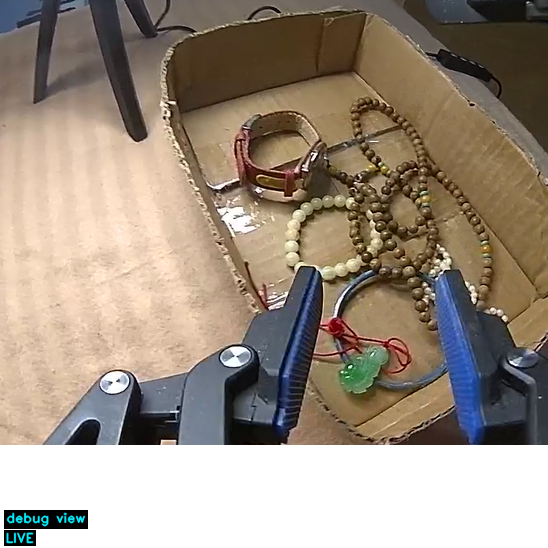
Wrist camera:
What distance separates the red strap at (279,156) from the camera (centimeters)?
Around 27.4 centimetres
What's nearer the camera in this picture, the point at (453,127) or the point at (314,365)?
The point at (314,365)
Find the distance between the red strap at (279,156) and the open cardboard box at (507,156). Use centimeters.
Around 15.0 centimetres
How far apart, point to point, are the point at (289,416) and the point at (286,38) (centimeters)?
Around 27.6 centimetres
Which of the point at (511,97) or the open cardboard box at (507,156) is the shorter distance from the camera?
The open cardboard box at (507,156)
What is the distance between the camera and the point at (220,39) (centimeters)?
Around 26.5 centimetres
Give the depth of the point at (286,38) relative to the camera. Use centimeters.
Around 28.7 centimetres
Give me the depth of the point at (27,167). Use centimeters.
Around 27.2 centimetres
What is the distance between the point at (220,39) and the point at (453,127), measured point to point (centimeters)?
Around 17.6 centimetres
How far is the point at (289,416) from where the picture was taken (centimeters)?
Around 7.4 centimetres
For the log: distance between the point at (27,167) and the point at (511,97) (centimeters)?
Around 101.3 centimetres
